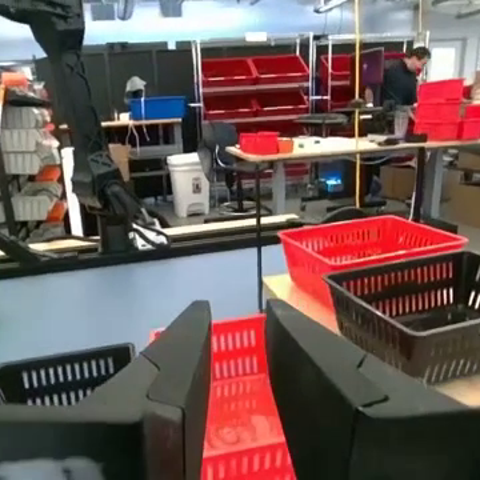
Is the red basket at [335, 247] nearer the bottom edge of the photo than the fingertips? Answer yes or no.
no
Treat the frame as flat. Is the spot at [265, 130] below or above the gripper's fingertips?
above
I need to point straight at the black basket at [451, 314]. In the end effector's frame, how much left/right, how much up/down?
right 221 mm / down 141 mm
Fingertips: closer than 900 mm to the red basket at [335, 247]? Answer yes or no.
yes
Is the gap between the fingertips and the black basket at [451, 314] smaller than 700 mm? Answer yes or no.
yes
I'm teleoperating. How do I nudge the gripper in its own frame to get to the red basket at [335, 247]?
right 145 mm / down 117 mm / forward 351 mm
